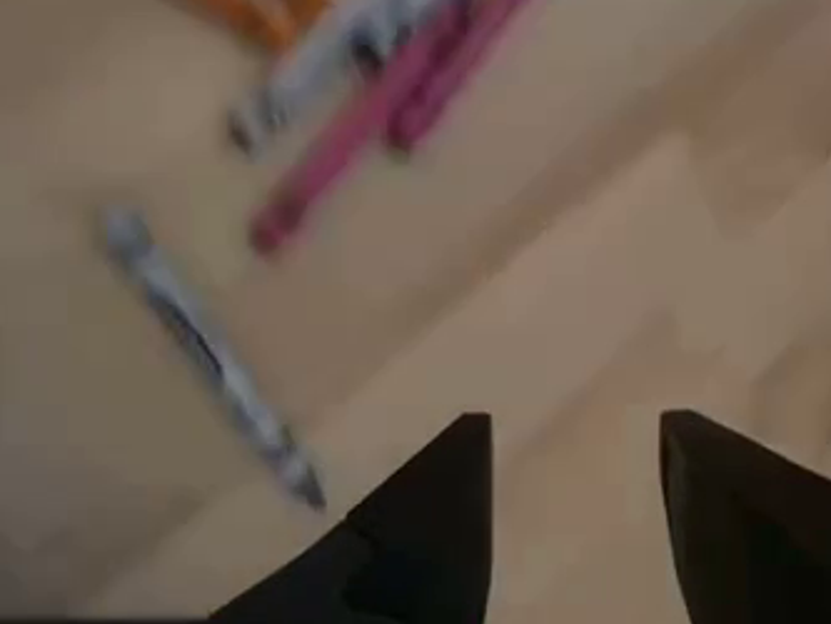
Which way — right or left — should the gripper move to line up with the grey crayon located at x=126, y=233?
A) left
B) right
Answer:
A)
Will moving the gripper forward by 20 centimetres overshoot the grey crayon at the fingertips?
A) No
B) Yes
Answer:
B)
